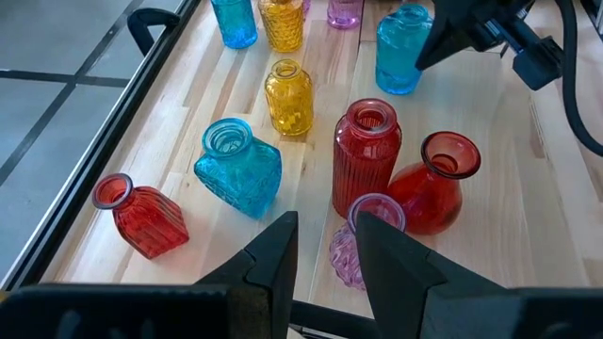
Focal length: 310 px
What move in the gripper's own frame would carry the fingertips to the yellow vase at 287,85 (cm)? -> 3.0 cm to the left, then 2.8 cm up, then 28.2 cm forward
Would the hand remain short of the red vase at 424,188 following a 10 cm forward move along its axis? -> Yes
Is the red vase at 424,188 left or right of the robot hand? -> Right
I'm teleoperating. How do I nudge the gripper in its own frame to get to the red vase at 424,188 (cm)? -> 9.1 cm to the right, then 4.5 cm down, then 13.8 cm forward
